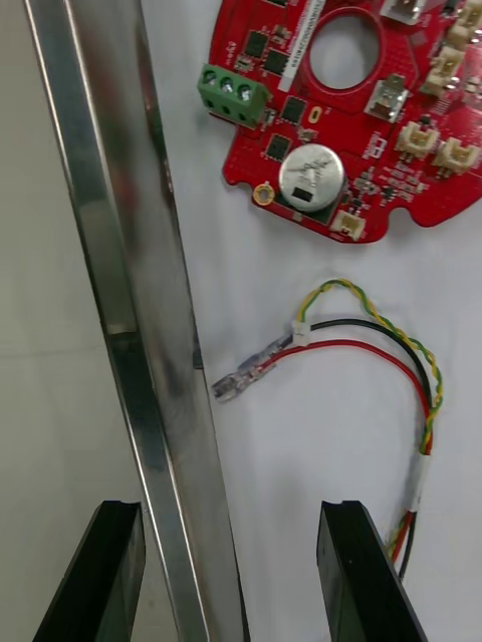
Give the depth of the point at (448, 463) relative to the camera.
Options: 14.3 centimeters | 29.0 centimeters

14.3 centimeters

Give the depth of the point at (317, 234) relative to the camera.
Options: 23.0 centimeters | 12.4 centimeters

12.4 centimeters

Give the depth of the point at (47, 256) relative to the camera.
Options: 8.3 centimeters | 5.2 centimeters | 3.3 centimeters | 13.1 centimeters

13.1 centimeters

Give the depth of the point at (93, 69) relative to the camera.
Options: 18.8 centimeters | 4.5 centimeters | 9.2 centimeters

9.2 centimeters

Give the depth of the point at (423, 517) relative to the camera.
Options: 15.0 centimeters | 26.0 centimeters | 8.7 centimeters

15.0 centimeters

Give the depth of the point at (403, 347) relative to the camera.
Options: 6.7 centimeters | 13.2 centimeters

13.2 centimeters

